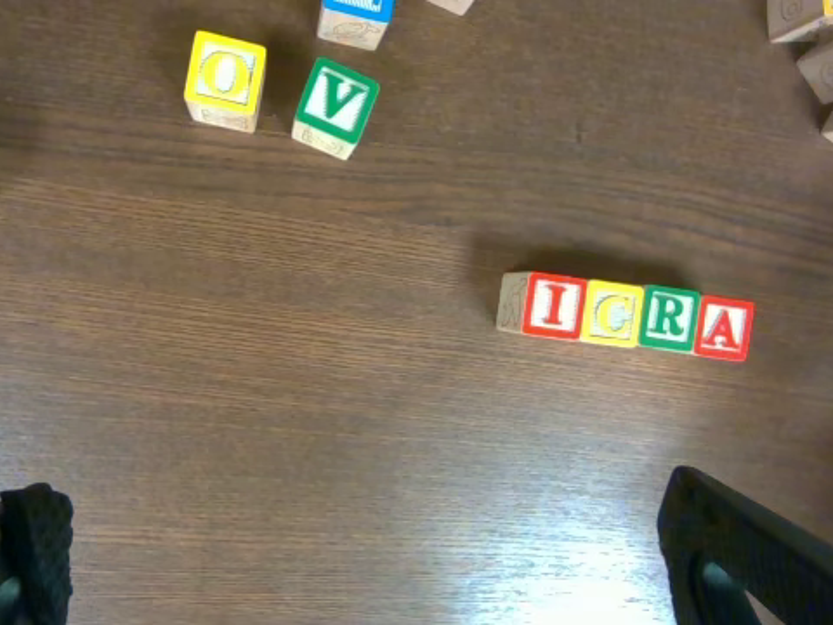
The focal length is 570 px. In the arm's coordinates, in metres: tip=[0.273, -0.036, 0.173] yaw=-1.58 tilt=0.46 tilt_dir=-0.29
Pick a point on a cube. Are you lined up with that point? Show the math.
Cube: pixel (724, 325)
Going straight down, the gripper lands at: (293, 377)
Offset right in the image ≈ 0.212 m
Offset up in the image ≈ 0.027 m
Image right, in the arm's axes = (cos(yaw), sin(yaw)) = (cos(-1.58), sin(-1.58)) = (-0.009, -1.000)
Image up, in the arm's axes = (-sin(yaw), cos(yaw)) = (1.000, -0.009)
Move = offset right · image right + offset up · image up = 0.212 · (-0.009, -1.000) + 0.027 · (1.000, -0.009) = (0.025, -0.212) m
New position = tip + move = (0.273, -0.036) + (0.025, -0.212) = (0.298, -0.248) m
Length of the move = √(0.025² + (-0.212)²) = 0.213 m
Lined up (within 0.02 m)? 0.213 ≥ 0.02, so no
